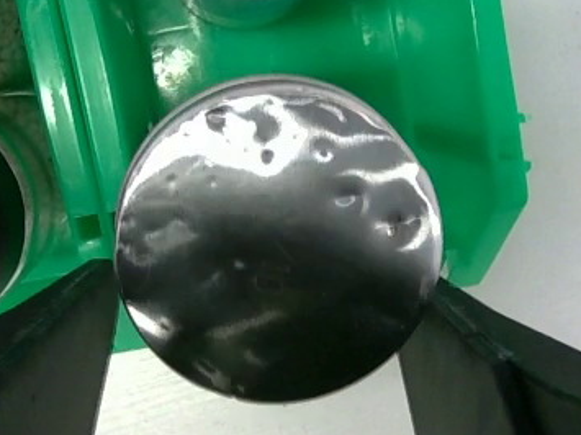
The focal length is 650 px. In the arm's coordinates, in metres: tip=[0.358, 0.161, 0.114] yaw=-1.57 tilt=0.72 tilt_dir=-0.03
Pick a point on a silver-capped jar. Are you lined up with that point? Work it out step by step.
Silver-capped jar: pixel (282, 237)
Where the gripper would land if it went straight down: (251, 275)
Offset right in the picture ≈ 0.005 m
Offset up in the picture ≈ 0.017 m
Picture right, in the arm's axes = (cos(yaw), sin(yaw)) = (cos(-1.57), sin(-1.57)) = (0.001, -1.000)
Picture up, in the arm's axes = (-sin(yaw), cos(yaw)) = (1.000, 0.001)
Move = offset right × picture right + offset up × picture up = 0.005 × (0.001, -1.000) + 0.017 × (1.000, 0.001) = (0.017, -0.005) m
New position = tip + move = (0.358, 0.161) + (0.017, -0.005) = (0.375, 0.156) m
Distance to move = √(0.017² + (-0.005)²) = 0.018 m
Lined up (within 0.02 m)? 0.018 < 0.02, so yes
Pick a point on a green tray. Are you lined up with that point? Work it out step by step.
Green tray: pixel (462, 41)
Where the gripper would land if it went straight down: (251, 275)
Offset right in the picture ≈ 0.062 m
Offset up in the picture ≈ 0.056 m
Picture right, in the arm's axes = (cos(yaw), sin(yaw)) = (cos(-1.57), sin(-1.57)) = (0.001, -1.000)
Picture up, in the arm's axes = (-sin(yaw), cos(yaw)) = (1.000, 0.001)
Move = offset right × picture right + offset up × picture up = 0.062 × (0.001, -1.000) + 0.056 × (1.000, 0.001) = (0.056, -0.062) m
New position = tip + move = (0.358, 0.161) + (0.056, -0.062) = (0.414, 0.099) m
Distance to move = √(0.056² + (-0.062)²) = 0.084 m
Lined up (within 0.02 m)? 0.084 ≥ 0.02, so no
